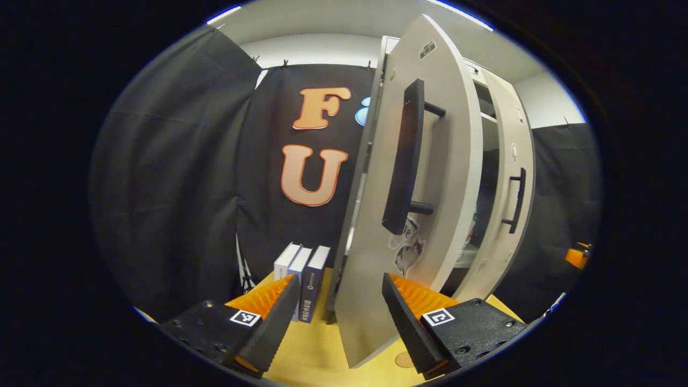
- sensor-to-spot at pixel 304,135 distance (m): 0.771
- the spot at pixel 206,234 z-depth (m): 0.607
- the spot at pixel 265,191 depth (from camera) (m): 0.803
- larger camera distance the spot at pixel 231,201 or the spot at pixel 405,302: spot at pixel 231,201
